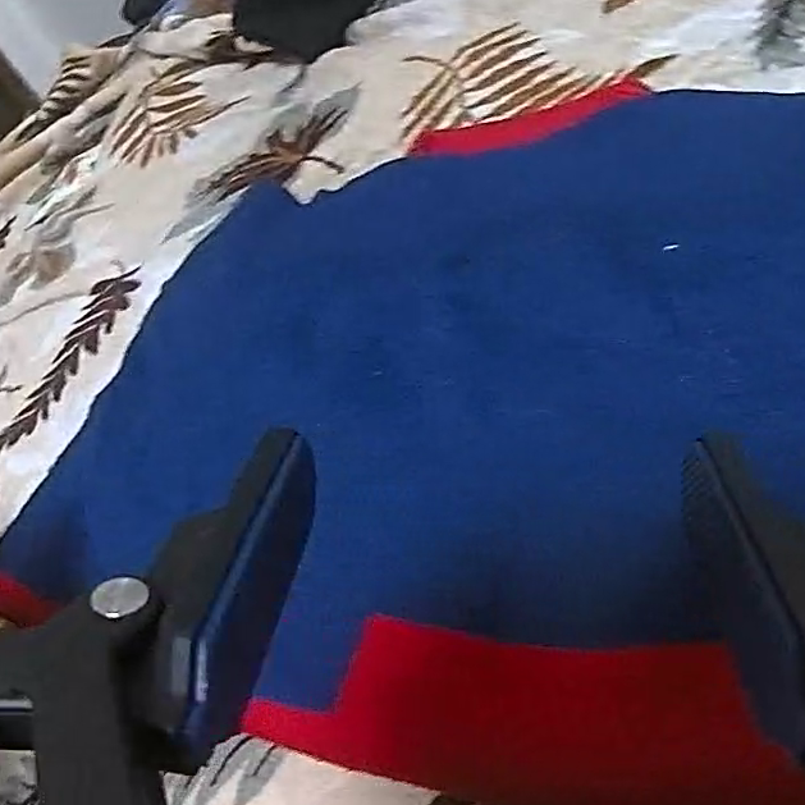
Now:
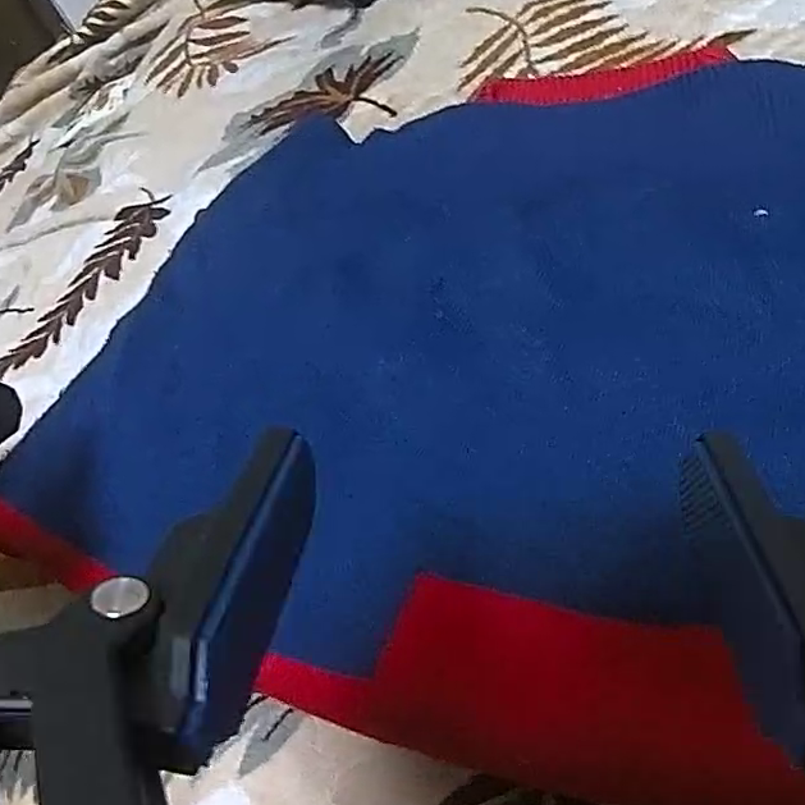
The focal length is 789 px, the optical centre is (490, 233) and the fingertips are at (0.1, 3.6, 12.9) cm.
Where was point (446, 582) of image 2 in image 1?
[397, 623]
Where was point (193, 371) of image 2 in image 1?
[165, 440]
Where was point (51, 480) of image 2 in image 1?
[46, 553]
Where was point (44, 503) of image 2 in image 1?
[41, 575]
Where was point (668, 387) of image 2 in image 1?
[584, 423]
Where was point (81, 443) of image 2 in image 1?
[70, 515]
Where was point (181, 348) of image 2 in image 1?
[153, 418]
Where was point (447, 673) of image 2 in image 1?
[401, 706]
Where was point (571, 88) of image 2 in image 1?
[498, 134]
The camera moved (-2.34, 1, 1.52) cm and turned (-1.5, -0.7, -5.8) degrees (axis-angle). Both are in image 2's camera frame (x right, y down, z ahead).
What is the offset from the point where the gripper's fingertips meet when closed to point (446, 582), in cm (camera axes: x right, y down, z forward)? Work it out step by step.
In image 1: (397, 623)
Lens distortion: too large to triangulate
Depth ≈ 18.6 cm
Right of the camera ≈ -1.1 cm
Down from the camera ≈ 8.9 cm
From the fingertips = (right, down, depth) - fingertips = (-1.1, 8.9, 18.6) - (0.1, 3.6, 12.9) = (-1.2, 5.3, 5.7) cm
Between the fingers? no
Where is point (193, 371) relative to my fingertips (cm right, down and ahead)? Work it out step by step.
In image 1: (165, 440)
Lens distortion: too large to triangulate
Depth ≈ 28.6 cm
Right of the camera ≈ -11.5 cm
Down from the camera ≈ 5.3 cm
From the fingertips = (right, down, depth) - fingertips = (-11.5, 5.3, 28.6) - (0.1, 3.6, 12.9) = (-11.6, 1.7, 15.7) cm
Between the fingers? no
